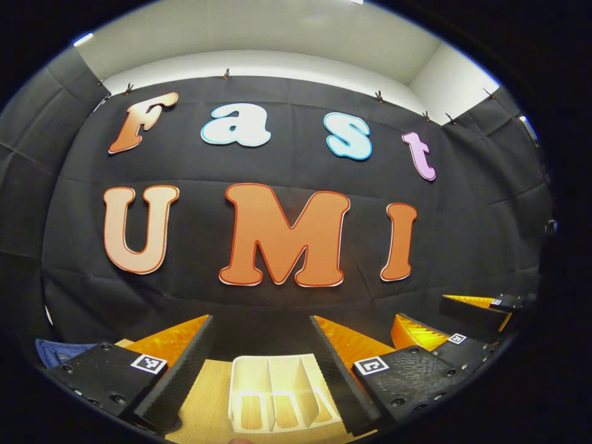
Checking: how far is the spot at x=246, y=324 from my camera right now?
0.503 meters
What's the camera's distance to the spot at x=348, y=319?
0.569 meters
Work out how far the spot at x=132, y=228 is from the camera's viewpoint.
0.450 meters
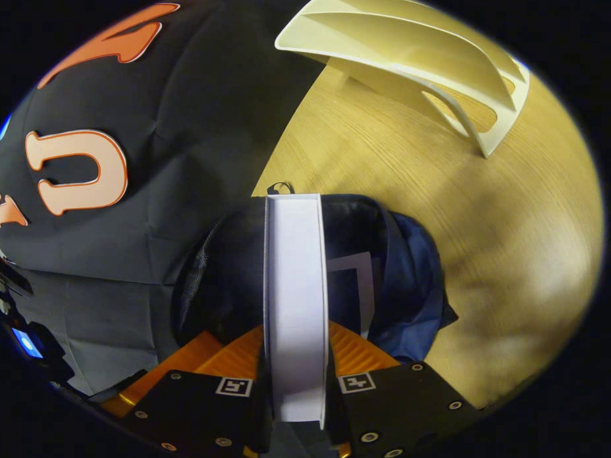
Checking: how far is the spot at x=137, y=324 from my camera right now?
0.427 meters
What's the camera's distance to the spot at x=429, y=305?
0.180 meters
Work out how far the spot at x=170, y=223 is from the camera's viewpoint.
0.540 meters
